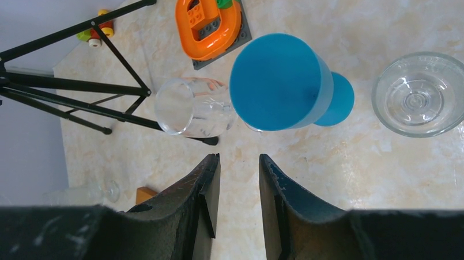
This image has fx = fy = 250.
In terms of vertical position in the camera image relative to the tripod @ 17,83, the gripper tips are further down.
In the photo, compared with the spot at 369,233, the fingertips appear higher.
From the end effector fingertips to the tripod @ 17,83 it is 36 centimetres.
